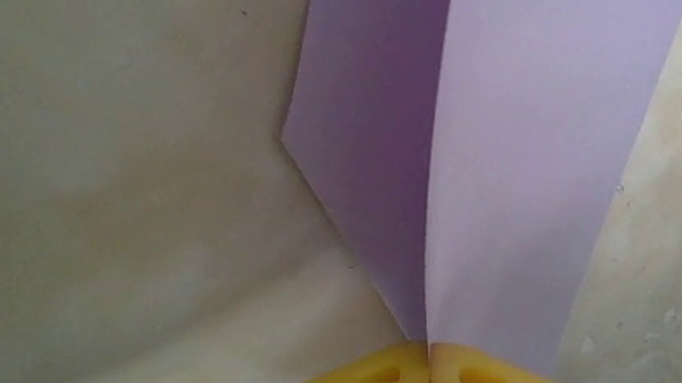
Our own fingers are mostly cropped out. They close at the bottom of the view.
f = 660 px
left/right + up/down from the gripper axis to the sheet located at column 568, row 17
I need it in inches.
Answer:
right: 1.0 in, then up: 1.5 in
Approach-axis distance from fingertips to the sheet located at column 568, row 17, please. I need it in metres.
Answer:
0.054 m
